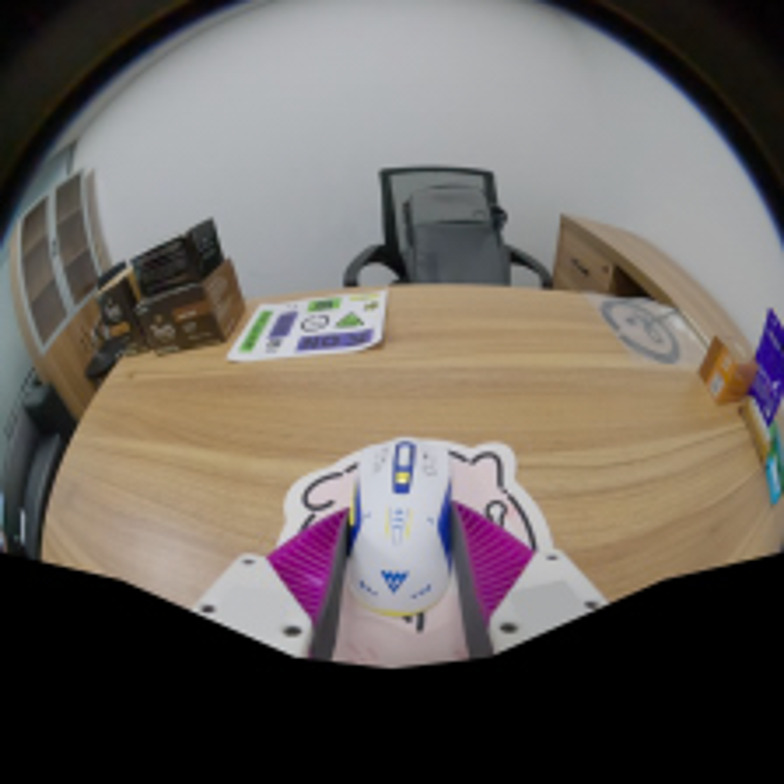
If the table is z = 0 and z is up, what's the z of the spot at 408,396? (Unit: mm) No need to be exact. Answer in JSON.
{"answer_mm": 0}

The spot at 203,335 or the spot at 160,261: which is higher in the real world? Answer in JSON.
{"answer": "spot at 160,261"}

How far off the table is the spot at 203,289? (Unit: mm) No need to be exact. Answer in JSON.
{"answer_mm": 89}

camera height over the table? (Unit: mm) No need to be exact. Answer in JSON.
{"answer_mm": 207}

